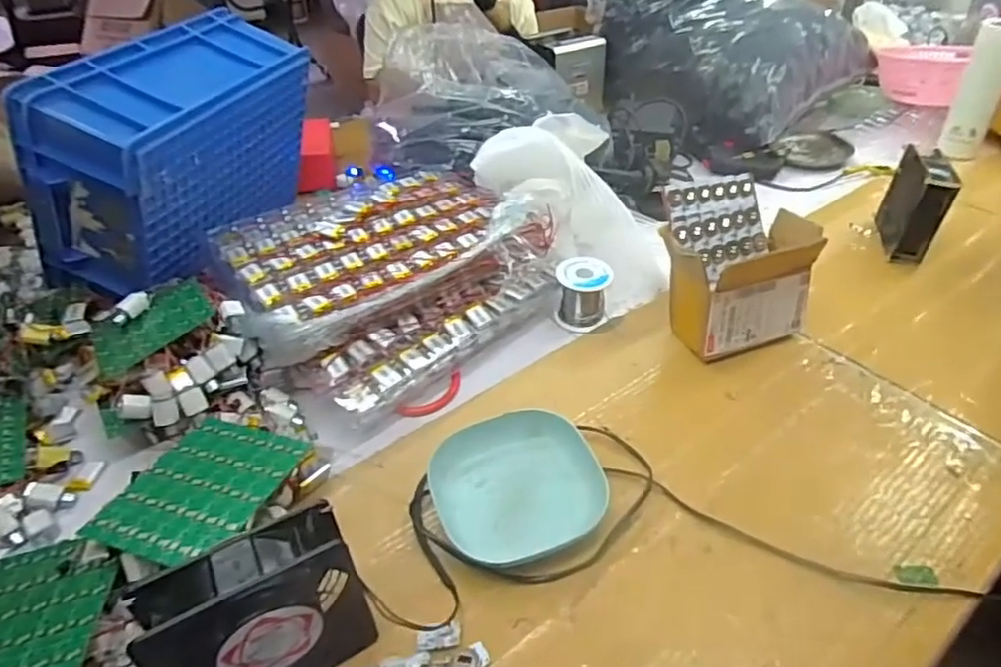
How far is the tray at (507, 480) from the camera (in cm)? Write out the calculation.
Edges: (439, 523), (598, 460)
True size ~ 14.3 cm
Apparent size = sqrt((598 - 439)**2 + (523 - 460)**2) = 171 px
Focal length ~ 640 px
Depth = focal length * true size / apparent size = 640 * 14.3 / 171 = 53.5 cm
